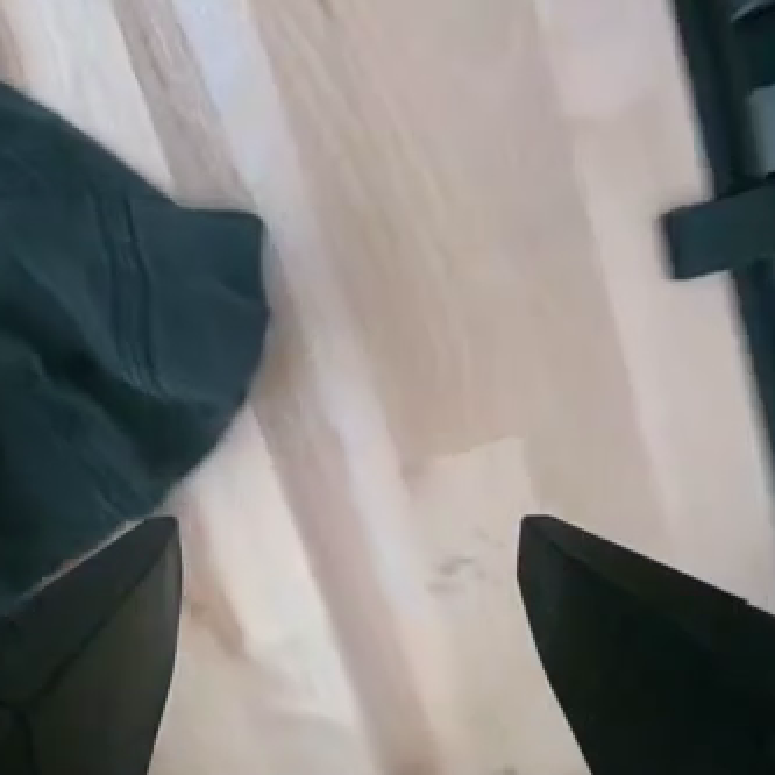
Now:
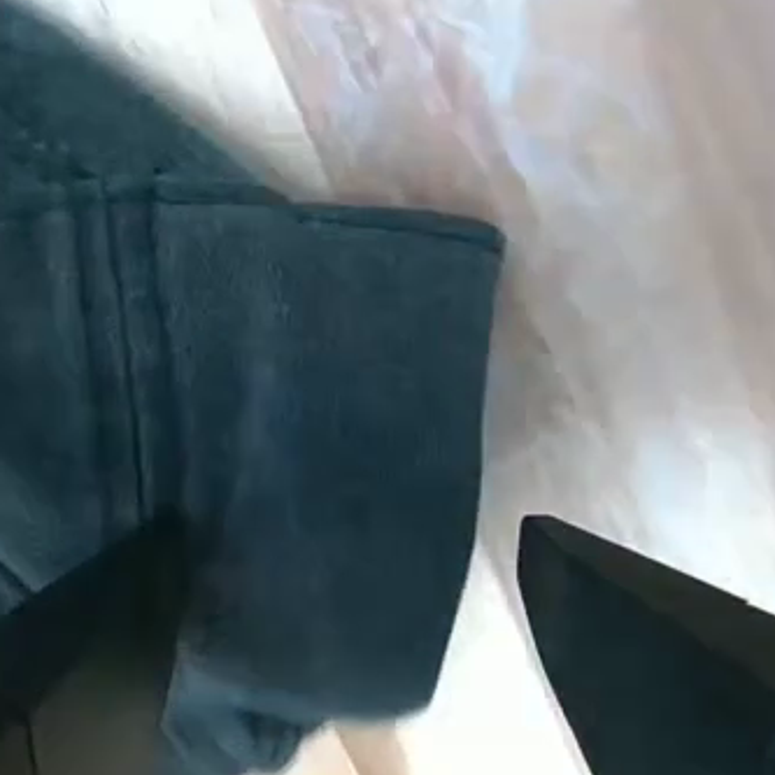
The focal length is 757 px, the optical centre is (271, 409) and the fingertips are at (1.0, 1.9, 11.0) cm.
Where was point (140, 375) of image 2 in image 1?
[132, 275]
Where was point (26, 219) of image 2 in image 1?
[74, 197]
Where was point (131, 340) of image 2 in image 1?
[127, 260]
